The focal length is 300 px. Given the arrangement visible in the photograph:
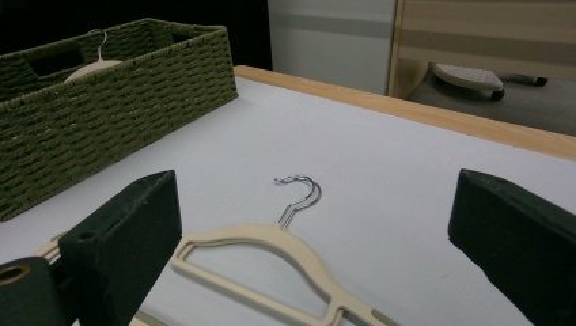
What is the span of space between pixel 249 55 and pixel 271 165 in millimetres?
1250

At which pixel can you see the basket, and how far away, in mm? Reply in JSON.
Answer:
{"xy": [102, 107], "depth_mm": 373}

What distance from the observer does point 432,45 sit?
1307 mm

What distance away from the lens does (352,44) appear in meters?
1.47

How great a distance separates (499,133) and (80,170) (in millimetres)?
566

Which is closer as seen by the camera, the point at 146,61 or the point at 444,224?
the point at 444,224

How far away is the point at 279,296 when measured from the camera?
9.29 inches

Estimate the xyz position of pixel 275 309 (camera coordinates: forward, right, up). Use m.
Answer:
(0.225, -0.009, -0.112)

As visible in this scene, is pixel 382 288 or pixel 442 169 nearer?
pixel 382 288

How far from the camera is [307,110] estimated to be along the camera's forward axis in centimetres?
47.9

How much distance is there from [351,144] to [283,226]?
0.16 metres

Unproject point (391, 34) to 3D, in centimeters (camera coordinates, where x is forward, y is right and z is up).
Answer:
(136.9, 48.7, 59.7)

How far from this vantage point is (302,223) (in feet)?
0.97

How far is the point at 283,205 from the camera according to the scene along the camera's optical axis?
0.32m

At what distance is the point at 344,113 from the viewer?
0.46 m

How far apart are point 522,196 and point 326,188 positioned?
0.857 ft

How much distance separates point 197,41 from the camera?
0.44m

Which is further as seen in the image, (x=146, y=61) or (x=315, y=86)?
(x=315, y=86)
